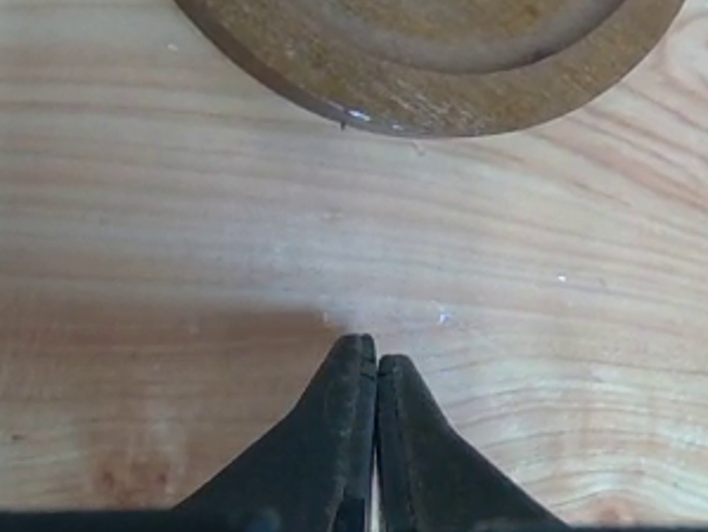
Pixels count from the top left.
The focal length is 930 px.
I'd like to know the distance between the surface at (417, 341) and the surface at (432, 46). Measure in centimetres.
5.0 cm.

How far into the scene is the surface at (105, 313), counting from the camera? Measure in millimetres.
141 mm.

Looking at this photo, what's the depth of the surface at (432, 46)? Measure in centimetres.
14.7 cm.

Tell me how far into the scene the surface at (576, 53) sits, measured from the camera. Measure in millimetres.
154 mm.

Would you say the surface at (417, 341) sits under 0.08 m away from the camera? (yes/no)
No.

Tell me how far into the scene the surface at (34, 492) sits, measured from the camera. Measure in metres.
0.140 m.

